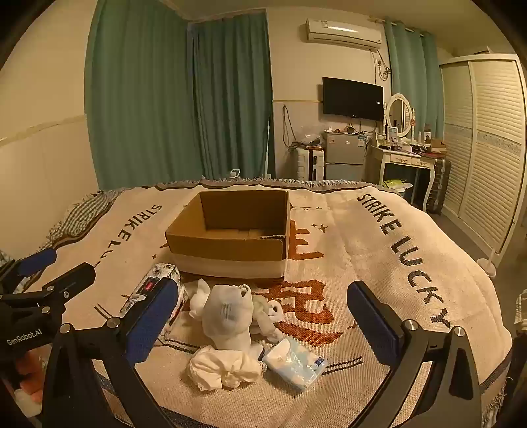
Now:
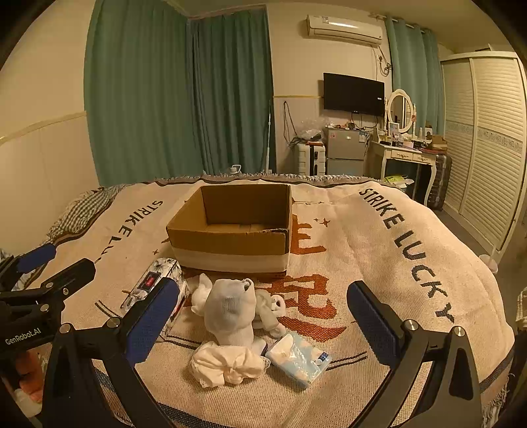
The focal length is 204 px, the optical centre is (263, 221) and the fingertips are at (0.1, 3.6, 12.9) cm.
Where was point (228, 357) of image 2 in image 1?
[225, 361]
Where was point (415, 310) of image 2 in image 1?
[411, 316]
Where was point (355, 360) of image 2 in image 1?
[351, 365]
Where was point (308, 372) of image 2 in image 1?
[305, 376]
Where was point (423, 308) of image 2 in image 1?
[419, 313]
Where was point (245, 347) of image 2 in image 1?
[242, 352]
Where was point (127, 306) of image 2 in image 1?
[126, 309]
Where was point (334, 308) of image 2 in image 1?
[331, 313]
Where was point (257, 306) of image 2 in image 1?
[254, 312]
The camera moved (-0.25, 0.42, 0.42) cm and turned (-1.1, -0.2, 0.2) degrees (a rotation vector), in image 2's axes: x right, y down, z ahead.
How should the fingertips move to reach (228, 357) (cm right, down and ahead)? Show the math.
Same point in image 1: (225, 361)
Lens distortion: too large to triangulate
Depth ~ 19.4 cm
Right of the camera ~ -4.0 cm
Down from the camera ~ 15.7 cm
Offset = (right, down, depth) - fingertips = (-4.0, 15.7, 19.4) - (0.1, 3.6, 12.9) = (-4.1, 12.1, 6.5) cm
If I closed now, would that point be between the fingertips? no
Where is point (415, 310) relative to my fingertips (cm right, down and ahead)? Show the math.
Same point in image 1: (411, 316)
Lens distortion: too large to triangulate
Depth ~ 19.4 cm
Right of the camera ~ 20.2 cm
Down from the camera ~ 12.0 cm
Offset = (right, down, depth) - fingertips = (20.2, 12.0, 19.4) - (0.1, 3.6, 12.9) = (20.1, 8.4, 6.5) cm
If I closed now, would that point be between the fingertips? no
